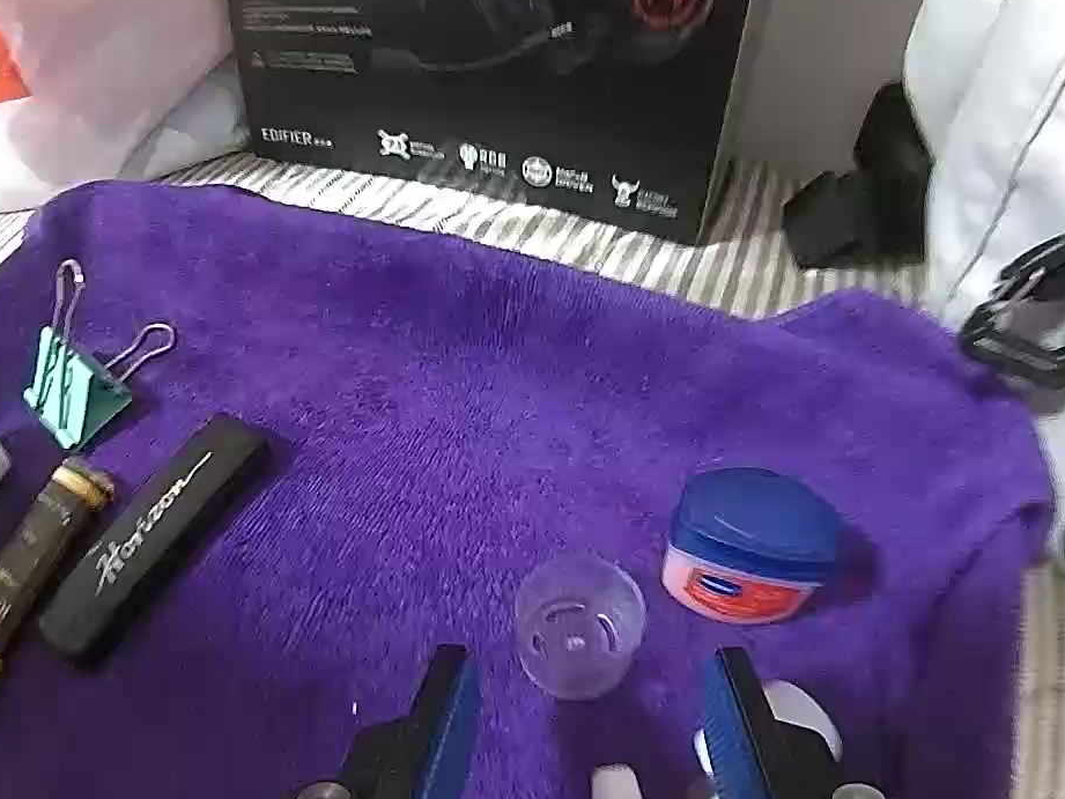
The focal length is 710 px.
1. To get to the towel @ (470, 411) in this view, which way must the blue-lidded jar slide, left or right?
left
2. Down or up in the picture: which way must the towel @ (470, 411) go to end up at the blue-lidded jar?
down
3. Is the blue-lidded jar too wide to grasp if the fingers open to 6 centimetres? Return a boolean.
false
